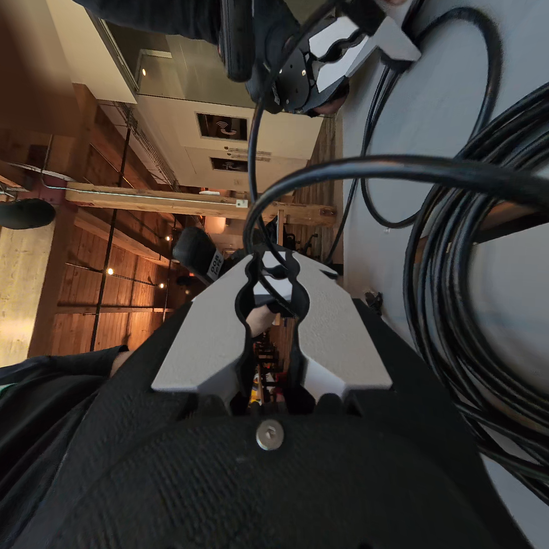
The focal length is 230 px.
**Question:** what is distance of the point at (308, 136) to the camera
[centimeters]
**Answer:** 386.0 centimeters

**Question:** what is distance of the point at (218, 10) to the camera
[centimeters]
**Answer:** 29.5 centimeters

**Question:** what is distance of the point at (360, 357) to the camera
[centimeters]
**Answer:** 7.1 centimeters

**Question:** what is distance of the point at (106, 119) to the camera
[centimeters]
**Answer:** 340.8 centimeters

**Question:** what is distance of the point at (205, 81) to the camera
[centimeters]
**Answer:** 263.8 centimeters

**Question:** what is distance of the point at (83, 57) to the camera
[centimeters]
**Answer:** 228.8 centimeters

